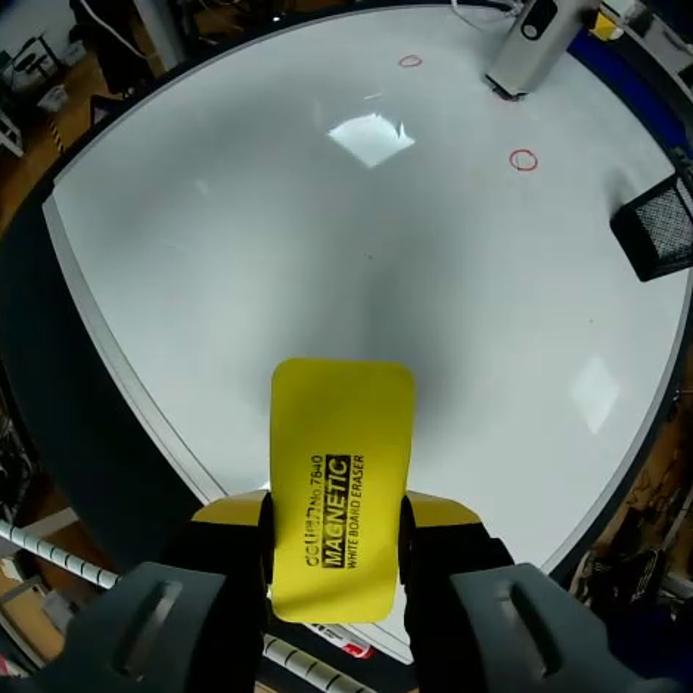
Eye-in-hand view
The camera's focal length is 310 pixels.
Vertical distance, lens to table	17 centimeters
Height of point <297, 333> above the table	0 centimeters
